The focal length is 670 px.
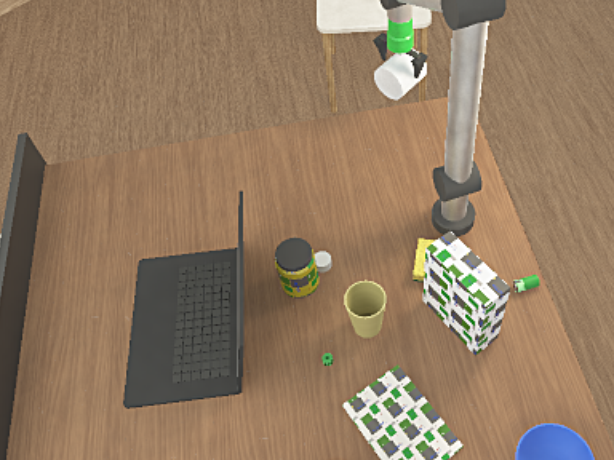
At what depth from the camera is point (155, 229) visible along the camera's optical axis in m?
1.602

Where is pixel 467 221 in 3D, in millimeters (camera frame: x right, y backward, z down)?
(357, -1473, -20)

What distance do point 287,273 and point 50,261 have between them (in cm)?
57.7

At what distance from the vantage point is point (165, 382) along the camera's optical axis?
4.505 feet

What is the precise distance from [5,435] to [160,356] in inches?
12.03

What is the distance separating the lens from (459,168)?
4.350 ft

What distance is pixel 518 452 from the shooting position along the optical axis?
1190 mm

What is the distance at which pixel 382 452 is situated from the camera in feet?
4.088

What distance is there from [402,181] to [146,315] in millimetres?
649

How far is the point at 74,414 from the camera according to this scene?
54.04 inches

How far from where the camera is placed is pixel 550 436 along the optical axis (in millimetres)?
1212

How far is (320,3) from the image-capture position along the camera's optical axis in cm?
258.4

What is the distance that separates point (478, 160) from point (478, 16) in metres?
0.634

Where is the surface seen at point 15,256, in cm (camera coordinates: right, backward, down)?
(-61.9, -150.8, 5.3)

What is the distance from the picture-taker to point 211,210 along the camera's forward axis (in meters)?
1.616

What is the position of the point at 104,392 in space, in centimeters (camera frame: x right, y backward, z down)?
(-39.4, -139.1, 31.6)
